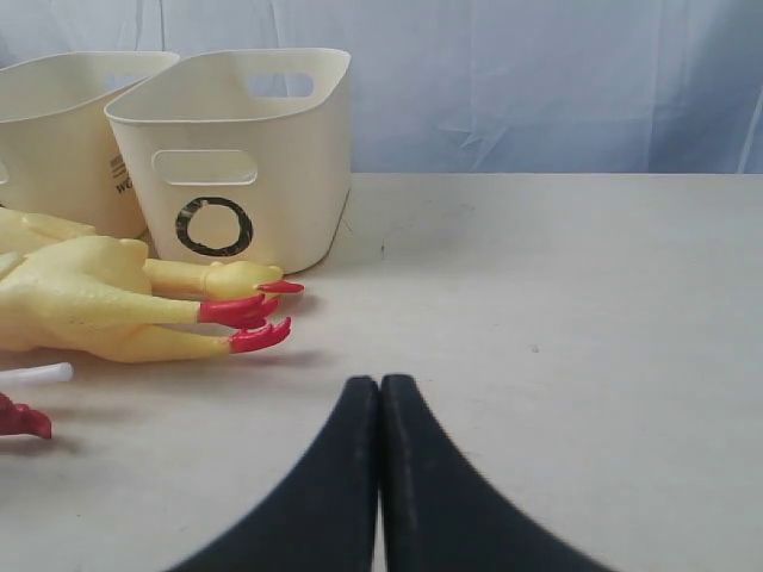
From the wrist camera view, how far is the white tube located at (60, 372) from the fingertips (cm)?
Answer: About 33.8 centimetres
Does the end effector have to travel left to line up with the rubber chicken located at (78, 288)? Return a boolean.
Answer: True
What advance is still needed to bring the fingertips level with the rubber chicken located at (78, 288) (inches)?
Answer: About 9.8 inches
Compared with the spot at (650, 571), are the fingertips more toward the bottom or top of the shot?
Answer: Top
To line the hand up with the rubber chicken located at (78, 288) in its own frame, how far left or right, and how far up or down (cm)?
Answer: 18.8 centimetres left, 7.7 centimetres down
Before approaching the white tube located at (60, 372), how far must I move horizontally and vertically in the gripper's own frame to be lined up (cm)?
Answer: 20.4 centimetres left, 13.0 centimetres down
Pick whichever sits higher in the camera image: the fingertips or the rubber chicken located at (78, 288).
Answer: The rubber chicken located at (78, 288)
